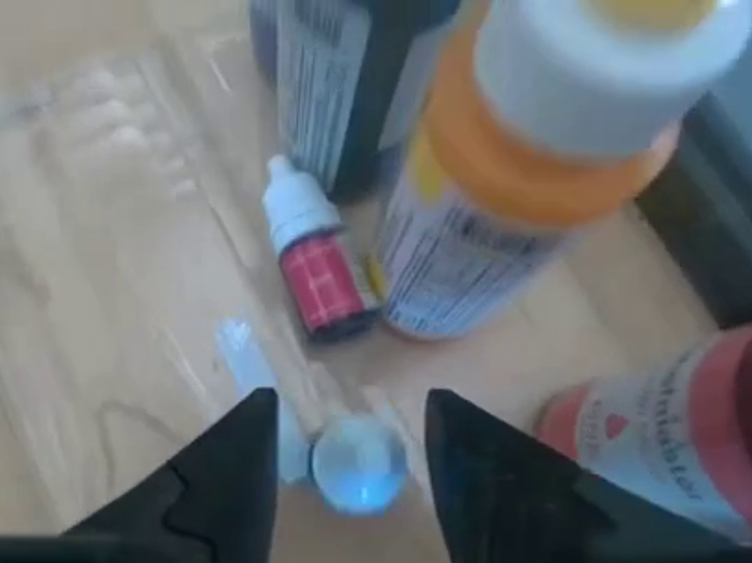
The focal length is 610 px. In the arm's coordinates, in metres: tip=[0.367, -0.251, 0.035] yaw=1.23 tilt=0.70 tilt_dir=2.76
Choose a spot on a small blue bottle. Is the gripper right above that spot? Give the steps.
Small blue bottle: pixel (354, 462)
Where the gripper would land: (348, 441)
Offset right in the picture ≈ 0.001 m
Offset up in the picture ≈ -0.003 m
Picture right, in the arm's axes = (cos(yaw), sin(yaw)) = (cos(1.23), sin(1.23)) = (0.334, 0.942)
Picture up, in the arm's axes = (-sin(yaw), cos(yaw)) = (-0.942, 0.334)
Move = offset right × picture right + offset up × picture up = 0.001 × (0.334, 0.942) + (-0.003) × (-0.942, 0.334) = (0.003, 0.000) m
New position = tip + move = (0.367, -0.251) + (0.003, 0.000) = (0.370, -0.251) m
Length of the move = √(0.003² + 0.000²) = 0.003 m
Lined up (within 0.02 m)? 0.003 < 0.02, so yes
